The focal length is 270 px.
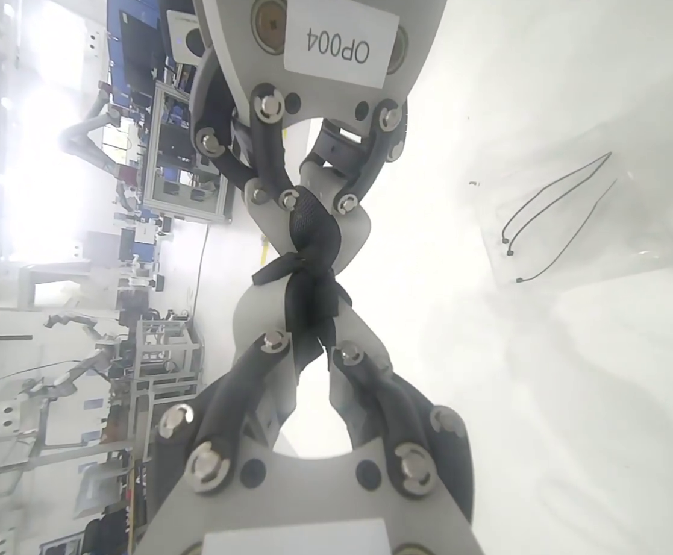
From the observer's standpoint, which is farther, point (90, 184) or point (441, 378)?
point (90, 184)

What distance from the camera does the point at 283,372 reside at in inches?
3.35

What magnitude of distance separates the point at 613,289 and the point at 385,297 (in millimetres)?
214

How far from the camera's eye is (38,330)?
3.478m

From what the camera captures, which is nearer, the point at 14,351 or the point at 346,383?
the point at 346,383

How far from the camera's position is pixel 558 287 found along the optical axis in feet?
0.788

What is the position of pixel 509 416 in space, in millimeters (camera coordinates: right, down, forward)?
(154, 126, 255)

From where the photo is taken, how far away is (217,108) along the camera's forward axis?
0.088 m

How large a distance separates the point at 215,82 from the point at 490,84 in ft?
1.068

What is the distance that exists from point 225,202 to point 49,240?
3.421 m

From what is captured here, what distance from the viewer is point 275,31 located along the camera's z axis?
73mm

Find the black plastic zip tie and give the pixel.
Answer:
[270,273]

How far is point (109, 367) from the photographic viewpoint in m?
3.286

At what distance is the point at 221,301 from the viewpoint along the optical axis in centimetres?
323.4

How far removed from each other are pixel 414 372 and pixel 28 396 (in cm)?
445.6

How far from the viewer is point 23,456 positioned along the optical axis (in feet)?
9.451

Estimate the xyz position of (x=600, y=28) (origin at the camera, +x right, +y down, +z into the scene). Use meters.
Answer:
(0.209, -0.199, 0.240)

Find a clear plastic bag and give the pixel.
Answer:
[605, 257]
